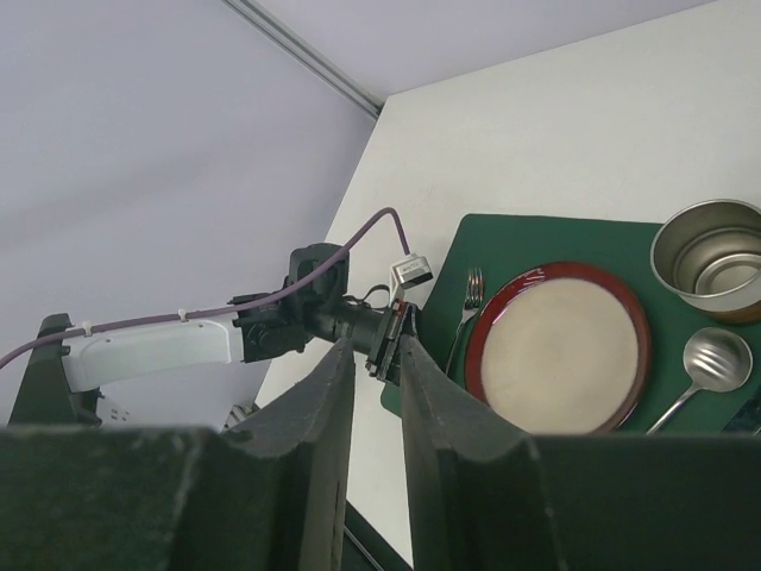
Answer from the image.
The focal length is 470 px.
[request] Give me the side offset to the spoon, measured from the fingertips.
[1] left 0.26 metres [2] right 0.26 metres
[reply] 2
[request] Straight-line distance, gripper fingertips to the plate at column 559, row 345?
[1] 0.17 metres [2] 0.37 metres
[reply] 2
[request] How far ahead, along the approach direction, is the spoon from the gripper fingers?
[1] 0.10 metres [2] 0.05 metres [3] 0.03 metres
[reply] 1
